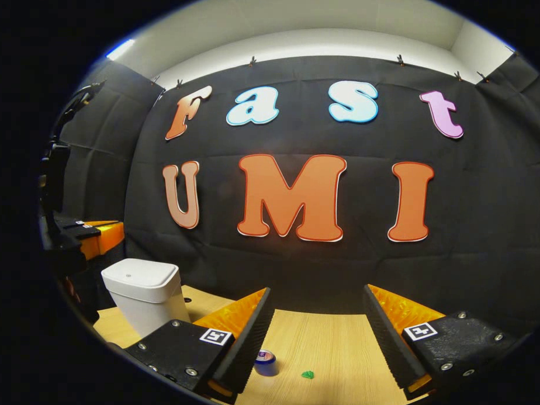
Estimate the true distance between pixel (426, 163) and pixel (281, 80). Use cm.

Around 69.8 cm.

What is the true 3D distance from pixel (431, 266) to pixel (451, 253) (cm)?

They're about 9.8 cm apart.

Where in the image can you see the wooden desktop?

(322, 346)

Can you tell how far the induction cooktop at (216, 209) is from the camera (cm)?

This photo doesn't show any induction cooktop.

